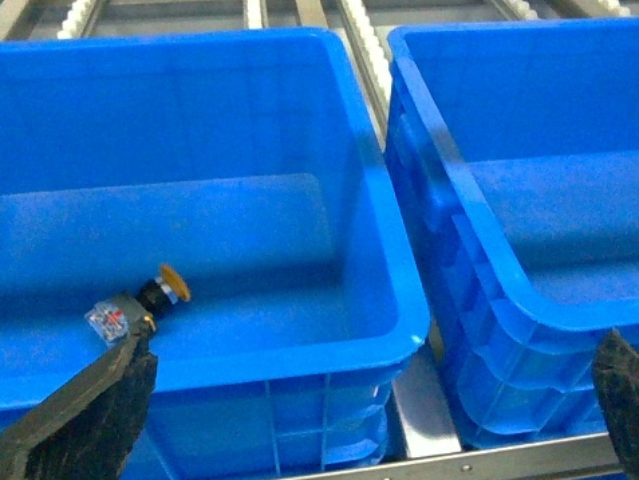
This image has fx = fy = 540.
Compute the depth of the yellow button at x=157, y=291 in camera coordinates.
0.437 metres.
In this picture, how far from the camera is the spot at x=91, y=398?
0.079 metres.
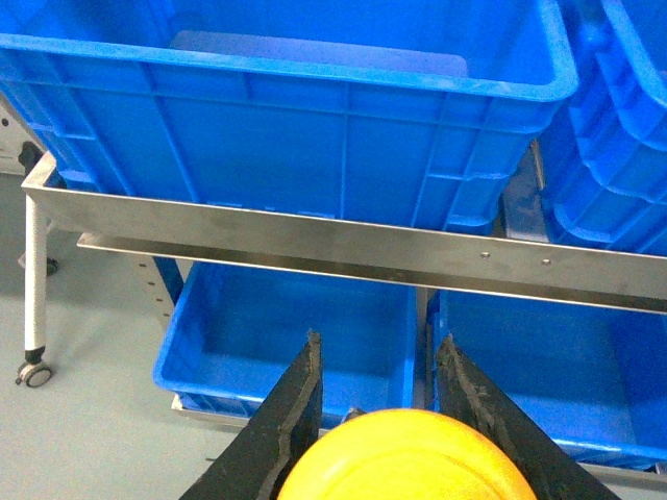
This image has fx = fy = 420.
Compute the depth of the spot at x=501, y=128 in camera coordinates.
0.283 metres.
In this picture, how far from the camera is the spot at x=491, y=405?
0.074 metres.
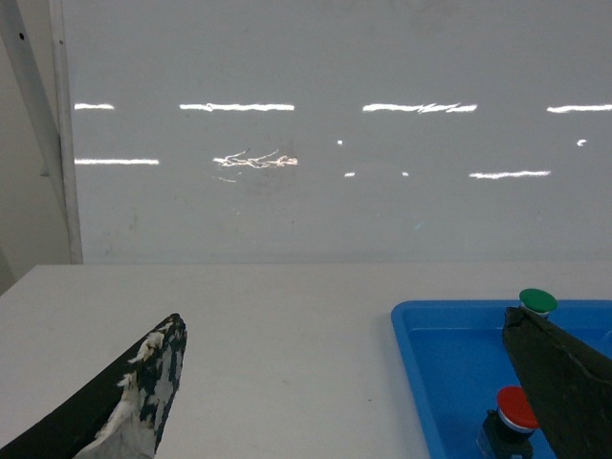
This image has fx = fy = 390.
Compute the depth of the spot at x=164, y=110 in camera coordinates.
0.597 metres.
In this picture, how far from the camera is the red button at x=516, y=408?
0.311 metres.
